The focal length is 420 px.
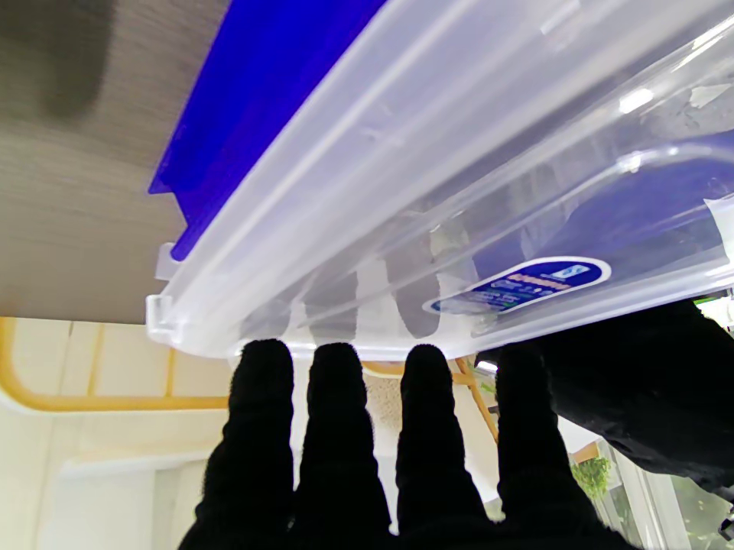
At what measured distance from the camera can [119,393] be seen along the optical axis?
1.109 feet

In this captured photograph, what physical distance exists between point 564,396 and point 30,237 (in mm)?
263

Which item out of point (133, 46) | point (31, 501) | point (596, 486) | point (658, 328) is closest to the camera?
point (133, 46)

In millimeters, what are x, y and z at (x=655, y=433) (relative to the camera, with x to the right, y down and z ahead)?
(124, 69, 168)

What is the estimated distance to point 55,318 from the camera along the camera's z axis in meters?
0.325

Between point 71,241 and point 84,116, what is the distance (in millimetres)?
100

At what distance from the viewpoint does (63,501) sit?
1.013 feet

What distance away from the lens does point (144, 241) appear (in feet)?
0.722

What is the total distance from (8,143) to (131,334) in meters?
0.230

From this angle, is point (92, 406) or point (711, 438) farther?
point (92, 406)

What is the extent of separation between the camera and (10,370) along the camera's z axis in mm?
308

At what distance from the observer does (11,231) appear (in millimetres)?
204

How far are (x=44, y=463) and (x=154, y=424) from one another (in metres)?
0.067

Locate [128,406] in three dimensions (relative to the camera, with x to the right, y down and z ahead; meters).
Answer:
(-0.181, 0.100, 0.339)

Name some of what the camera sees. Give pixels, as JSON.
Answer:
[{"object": "blue label", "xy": [521, 285]}]

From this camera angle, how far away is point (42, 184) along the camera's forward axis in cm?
17.2

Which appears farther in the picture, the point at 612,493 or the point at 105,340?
the point at 612,493

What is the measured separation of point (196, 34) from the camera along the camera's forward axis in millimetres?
115
